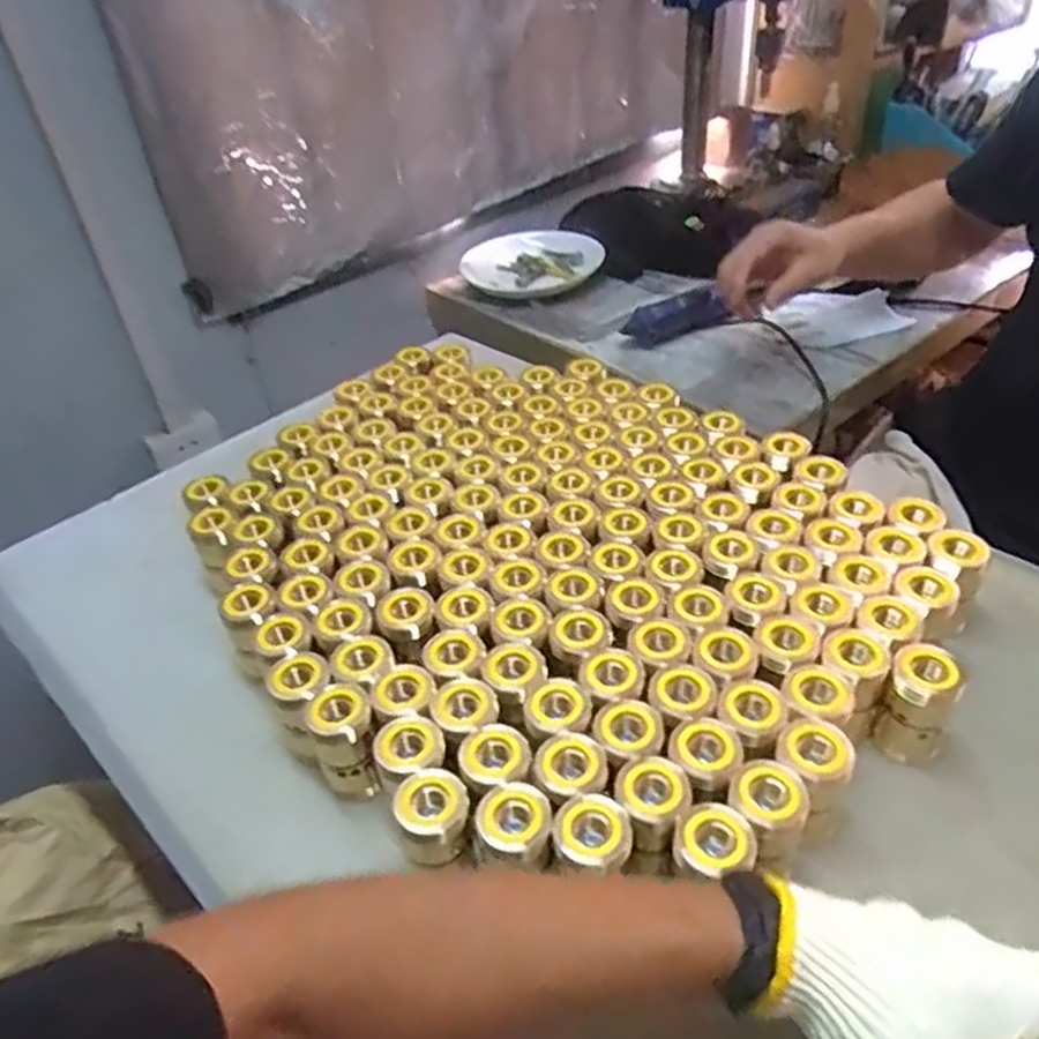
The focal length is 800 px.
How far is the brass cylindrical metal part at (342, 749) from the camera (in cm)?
50.6
